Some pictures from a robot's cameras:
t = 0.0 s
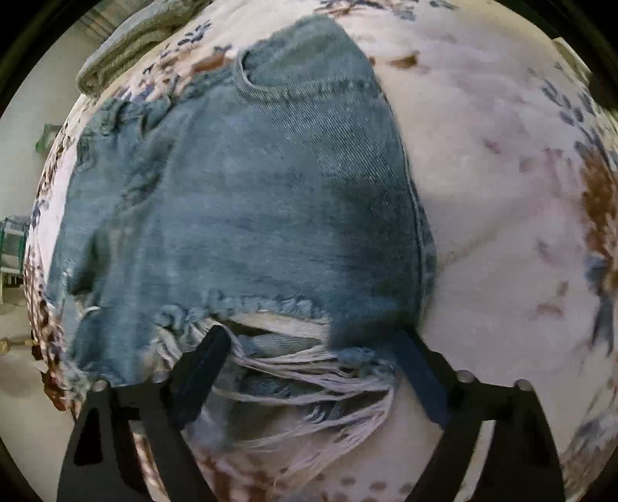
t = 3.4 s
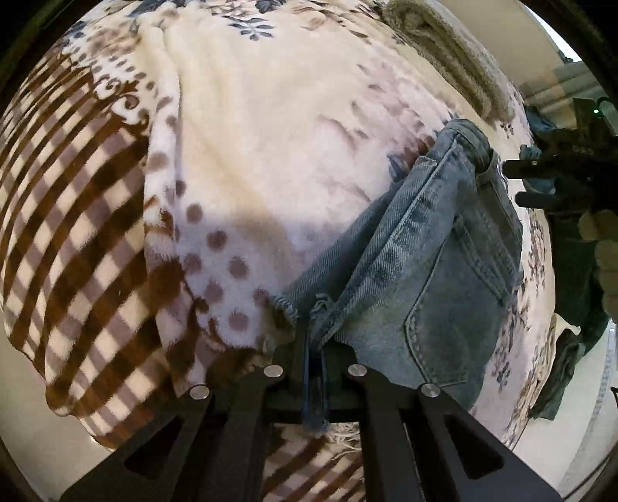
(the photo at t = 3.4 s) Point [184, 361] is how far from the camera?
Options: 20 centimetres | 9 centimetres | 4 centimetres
9 centimetres
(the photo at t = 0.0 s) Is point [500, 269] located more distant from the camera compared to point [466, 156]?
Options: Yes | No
No
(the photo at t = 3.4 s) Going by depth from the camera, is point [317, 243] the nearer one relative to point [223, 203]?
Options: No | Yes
No
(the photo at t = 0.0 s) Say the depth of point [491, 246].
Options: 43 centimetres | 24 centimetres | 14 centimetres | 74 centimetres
14 centimetres
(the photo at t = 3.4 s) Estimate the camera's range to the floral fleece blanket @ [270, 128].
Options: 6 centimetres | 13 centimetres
13 centimetres
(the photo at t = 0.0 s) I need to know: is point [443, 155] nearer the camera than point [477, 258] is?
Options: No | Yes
No
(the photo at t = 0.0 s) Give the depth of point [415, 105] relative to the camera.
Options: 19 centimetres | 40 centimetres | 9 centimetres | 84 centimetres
19 centimetres
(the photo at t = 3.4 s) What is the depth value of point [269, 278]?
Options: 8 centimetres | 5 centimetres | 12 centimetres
12 centimetres
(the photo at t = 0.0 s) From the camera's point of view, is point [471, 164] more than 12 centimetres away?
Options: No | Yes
Yes
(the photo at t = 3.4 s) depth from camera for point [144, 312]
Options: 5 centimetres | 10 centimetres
10 centimetres
